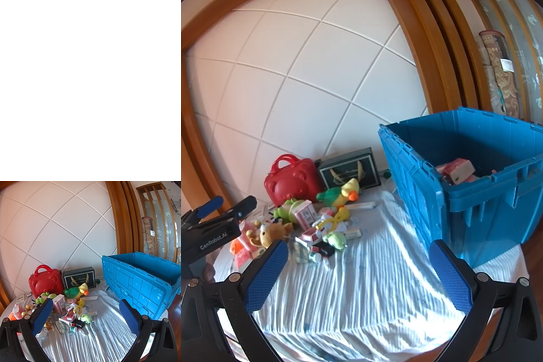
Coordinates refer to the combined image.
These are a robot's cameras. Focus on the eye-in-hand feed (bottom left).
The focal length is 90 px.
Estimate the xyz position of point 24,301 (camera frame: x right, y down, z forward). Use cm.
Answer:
(-66.0, 29.3, 63.1)

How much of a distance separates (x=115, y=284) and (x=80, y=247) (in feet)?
1.86

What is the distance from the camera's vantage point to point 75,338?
1.115 ft

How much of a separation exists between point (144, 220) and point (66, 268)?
4.686 feet

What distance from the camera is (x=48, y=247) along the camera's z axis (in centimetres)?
77.0

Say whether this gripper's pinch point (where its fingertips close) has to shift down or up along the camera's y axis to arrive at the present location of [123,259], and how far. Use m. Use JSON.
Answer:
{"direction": "up", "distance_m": 0.151}

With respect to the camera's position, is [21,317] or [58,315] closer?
[21,317]

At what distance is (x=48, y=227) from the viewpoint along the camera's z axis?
2.312ft

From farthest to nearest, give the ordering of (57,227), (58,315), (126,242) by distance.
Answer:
(126,242) > (57,227) > (58,315)

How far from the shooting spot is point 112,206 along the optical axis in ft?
2.68

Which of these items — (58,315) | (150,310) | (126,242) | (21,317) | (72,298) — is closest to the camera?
(150,310)

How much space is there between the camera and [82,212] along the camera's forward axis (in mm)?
784

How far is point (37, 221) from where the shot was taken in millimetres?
632

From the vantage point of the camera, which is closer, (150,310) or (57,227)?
(150,310)

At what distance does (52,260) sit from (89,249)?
0.42 meters

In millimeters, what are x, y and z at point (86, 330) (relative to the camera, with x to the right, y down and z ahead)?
(-20, 322, 392)

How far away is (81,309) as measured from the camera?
0.52 metres

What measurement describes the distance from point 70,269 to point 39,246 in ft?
1.39

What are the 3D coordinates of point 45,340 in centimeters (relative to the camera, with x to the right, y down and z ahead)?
(-24.4, 38.2, 30.5)

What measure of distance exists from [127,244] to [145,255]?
1.285 ft

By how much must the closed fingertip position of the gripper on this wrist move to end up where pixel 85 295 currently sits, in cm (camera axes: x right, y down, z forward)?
(-3.4, 16.6, 57.5)

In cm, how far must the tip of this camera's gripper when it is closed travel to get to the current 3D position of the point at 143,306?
33.0

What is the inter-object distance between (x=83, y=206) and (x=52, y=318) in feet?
3.65

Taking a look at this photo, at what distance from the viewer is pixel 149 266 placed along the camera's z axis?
62.7 centimetres

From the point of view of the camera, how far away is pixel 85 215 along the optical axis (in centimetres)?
81.0

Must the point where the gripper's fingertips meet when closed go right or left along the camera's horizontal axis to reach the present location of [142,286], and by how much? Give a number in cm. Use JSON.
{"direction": "right", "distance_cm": 23.0}

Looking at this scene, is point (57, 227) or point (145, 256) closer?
point (145, 256)
